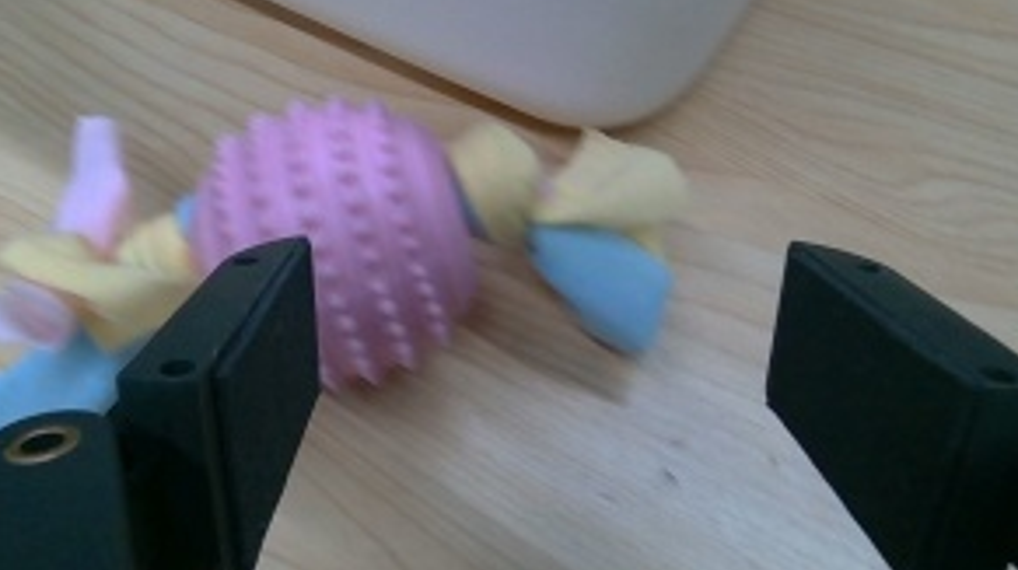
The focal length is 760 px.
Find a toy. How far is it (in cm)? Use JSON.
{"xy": [337, 173], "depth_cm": 12.8}
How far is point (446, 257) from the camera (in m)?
0.139
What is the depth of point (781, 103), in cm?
21.6
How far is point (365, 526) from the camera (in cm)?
15.2
